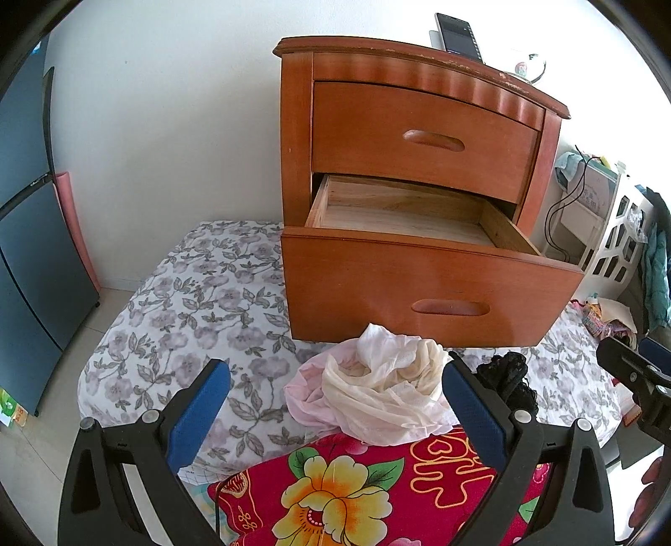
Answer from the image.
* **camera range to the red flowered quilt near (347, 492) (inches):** 6
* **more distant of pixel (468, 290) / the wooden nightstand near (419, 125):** wooden nightstand near (419, 125)
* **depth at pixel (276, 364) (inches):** 16
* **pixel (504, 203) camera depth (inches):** 16
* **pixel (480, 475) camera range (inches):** 5
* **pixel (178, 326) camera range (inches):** 18
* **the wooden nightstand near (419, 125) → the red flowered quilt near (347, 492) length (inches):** 17
